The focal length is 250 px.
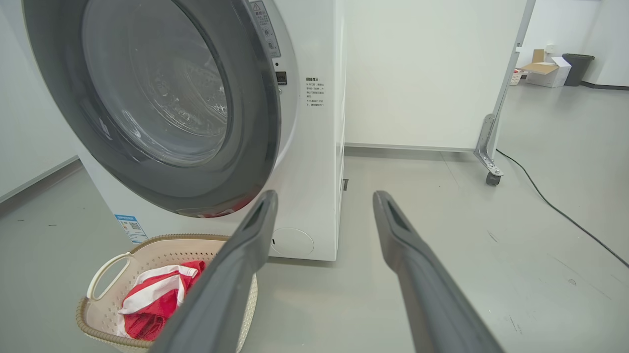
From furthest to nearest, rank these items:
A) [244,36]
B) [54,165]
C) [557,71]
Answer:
[557,71], [54,165], [244,36]

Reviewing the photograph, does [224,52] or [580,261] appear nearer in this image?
[224,52]

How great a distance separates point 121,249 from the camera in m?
0.680

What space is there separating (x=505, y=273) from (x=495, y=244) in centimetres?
10.3

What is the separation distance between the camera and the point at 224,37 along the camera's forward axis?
0.998 ft

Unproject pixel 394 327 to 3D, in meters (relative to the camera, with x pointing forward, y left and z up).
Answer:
(0.463, -0.161, -0.306)

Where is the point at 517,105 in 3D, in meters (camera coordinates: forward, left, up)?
(1.845, -1.547, 0.548)

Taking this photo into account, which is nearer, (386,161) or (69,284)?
(69,284)

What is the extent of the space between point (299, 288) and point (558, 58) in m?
3.670

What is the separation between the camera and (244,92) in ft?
1.085

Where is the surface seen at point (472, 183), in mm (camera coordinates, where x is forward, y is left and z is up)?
(912, -600, -27)

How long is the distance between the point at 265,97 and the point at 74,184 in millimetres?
1242

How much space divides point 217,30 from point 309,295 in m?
0.519

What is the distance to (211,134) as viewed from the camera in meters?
0.485

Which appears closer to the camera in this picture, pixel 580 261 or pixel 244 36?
pixel 244 36

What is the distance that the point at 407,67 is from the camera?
0.915 metres

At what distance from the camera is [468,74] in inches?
35.12

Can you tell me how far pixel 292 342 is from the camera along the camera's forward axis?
1.475 ft

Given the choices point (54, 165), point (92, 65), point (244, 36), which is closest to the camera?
point (244, 36)

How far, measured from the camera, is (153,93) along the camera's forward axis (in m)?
0.475

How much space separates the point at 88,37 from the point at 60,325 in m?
0.594

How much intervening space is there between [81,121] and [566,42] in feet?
13.501

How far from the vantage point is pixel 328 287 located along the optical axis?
1.820ft
